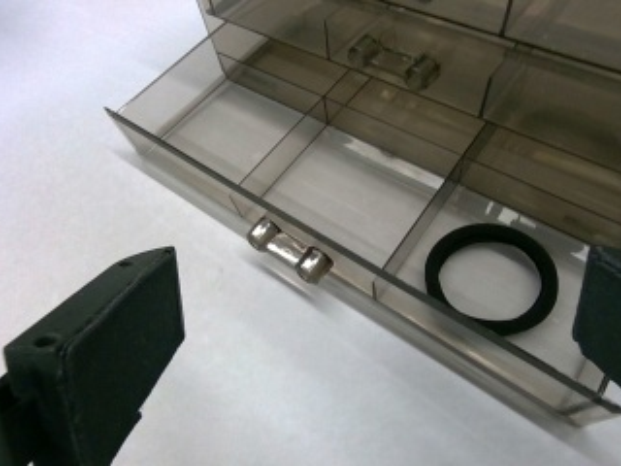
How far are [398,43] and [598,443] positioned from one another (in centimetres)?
15.0

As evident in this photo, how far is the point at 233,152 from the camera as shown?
0.710 ft

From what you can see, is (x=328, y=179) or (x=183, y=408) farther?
(x=328, y=179)

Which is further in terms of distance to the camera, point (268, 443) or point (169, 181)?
point (169, 181)

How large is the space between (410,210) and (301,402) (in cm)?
9.0

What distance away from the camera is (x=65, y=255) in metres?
0.196

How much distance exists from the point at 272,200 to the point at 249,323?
0.059 metres

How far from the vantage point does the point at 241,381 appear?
0.153 meters

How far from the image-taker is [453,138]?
0.170 metres

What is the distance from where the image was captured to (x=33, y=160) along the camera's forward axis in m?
0.235

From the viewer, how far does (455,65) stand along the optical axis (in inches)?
5.71

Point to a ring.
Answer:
(491, 280)

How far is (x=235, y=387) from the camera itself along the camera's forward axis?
0.499 ft

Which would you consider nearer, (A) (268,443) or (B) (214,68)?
(A) (268,443)

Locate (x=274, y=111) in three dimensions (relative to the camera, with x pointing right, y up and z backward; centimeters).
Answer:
(-1.9, 6.5, -22.8)

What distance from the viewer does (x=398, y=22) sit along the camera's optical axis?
0.148 m

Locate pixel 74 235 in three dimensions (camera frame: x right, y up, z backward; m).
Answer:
(-0.108, -0.001, -0.202)

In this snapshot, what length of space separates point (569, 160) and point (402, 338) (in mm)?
87
